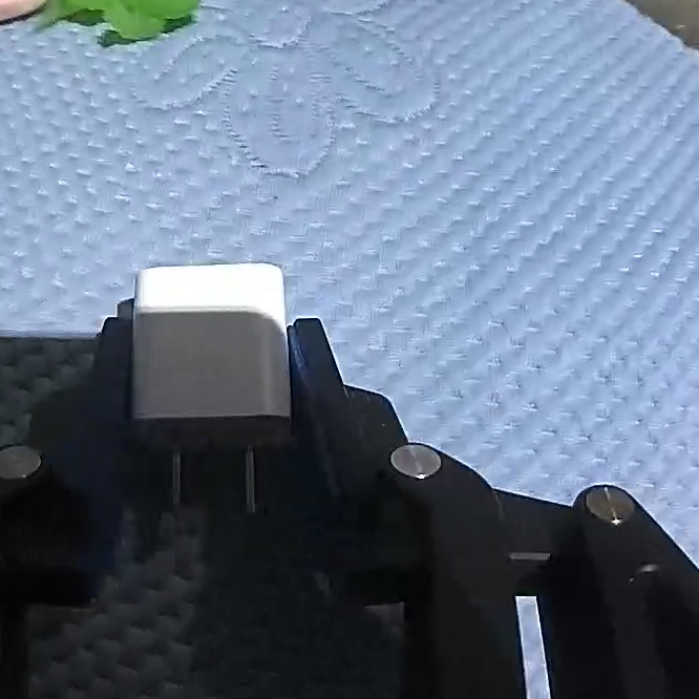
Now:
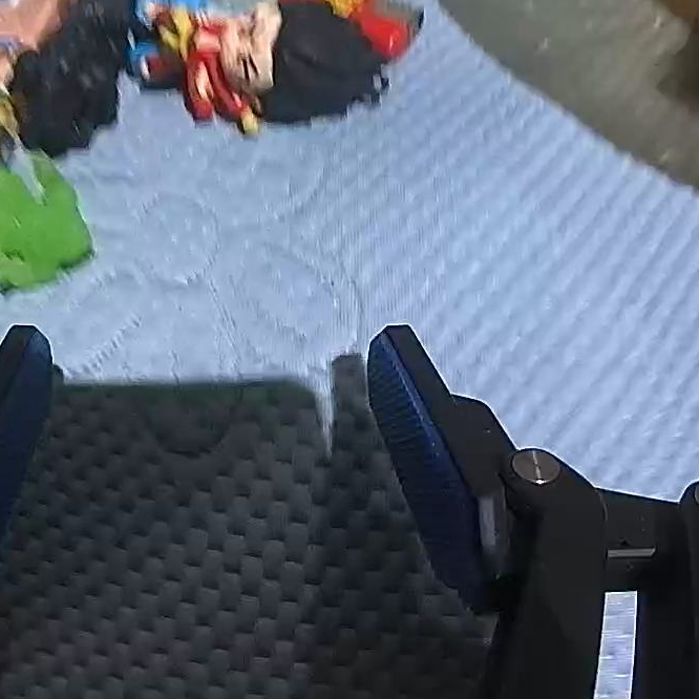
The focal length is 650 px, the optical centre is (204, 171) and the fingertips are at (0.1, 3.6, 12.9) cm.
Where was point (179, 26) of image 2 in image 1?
out of view
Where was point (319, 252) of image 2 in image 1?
[401, 37]
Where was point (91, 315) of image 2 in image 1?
[192, 65]
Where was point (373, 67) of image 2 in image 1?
out of view
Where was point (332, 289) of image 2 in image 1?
[413, 63]
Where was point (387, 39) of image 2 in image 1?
out of view
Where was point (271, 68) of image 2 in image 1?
out of view
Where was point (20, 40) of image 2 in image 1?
out of view
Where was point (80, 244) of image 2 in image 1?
out of view
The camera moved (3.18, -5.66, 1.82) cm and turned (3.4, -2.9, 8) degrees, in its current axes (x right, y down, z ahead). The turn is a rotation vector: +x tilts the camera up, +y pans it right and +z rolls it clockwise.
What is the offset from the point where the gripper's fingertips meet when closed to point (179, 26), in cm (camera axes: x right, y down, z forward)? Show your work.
Same point in image 1: out of view, so can't triangulate
Estimated depth ≈ 19.0 cm
Right of the camera = (x - centre x) × depth / focal length = (179 - 204) × 19.0 / 650 = -0.7 cm
Down from the camera = (y - centre y) × depth / focal length = (26 - 171) × 19.0 / 650 = -4.2 cm
Offset = (right, down, depth) - fingertips = (-0.7, -4.2, 19.0) - (0.1, 3.6, 12.9) = (-0.8, -7.8, 6.1) cm
Between the fingers? no
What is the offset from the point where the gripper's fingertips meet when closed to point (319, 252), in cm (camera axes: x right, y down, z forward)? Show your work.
Same point in image 1: (401, 37)
Lens distortion: small
Corrected for the turn = (401, 37) rotated by (-3.4, 2.9, -8) degrees = (417, 46)
Disparity in y = 46 - 252 = -206 px
Pixels from centre = 46 - 171 = -125 px
Depth = (focal length × move down - pixels from centre × move ahead) / disparity = (650 × (-5.66) - (-125) × 1.82) / (-206) = (-3679 - (-227.5)) / (-206) = -3451.5 / (-206) = 16.8 cm
Right of the camera = (x - centre x) × depth / focal length = (319 - 204) × 16.8 / 650 = 3.0 cm
Down from the camera = (y - centre y) × depth / focal length = (252 - 171) × 16.8 / 650 = 2.1 cm
Offset = (right, down, depth) - fingertips = (3.0, 2.1, 16.8) - (0.1, 3.6, 12.9) = (2.9, -1.5, 3.9) cm
Between the fingers? no
